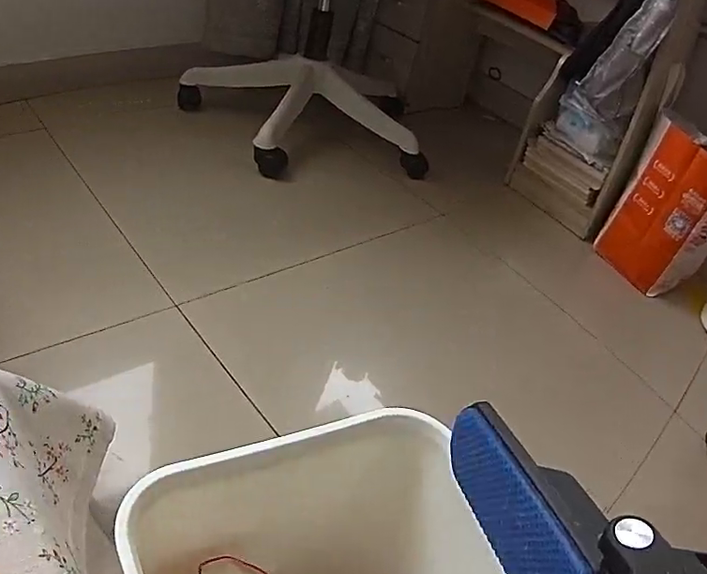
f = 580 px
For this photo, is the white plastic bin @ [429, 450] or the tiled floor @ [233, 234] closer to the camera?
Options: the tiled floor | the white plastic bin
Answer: the white plastic bin
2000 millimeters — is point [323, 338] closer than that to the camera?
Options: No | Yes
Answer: Yes
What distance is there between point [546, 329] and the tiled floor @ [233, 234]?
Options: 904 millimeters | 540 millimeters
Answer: 540 millimeters
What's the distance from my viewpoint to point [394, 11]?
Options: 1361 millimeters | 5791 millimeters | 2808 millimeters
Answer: 1361 millimeters
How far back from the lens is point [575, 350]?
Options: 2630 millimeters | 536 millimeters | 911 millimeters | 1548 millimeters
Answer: 911 millimeters
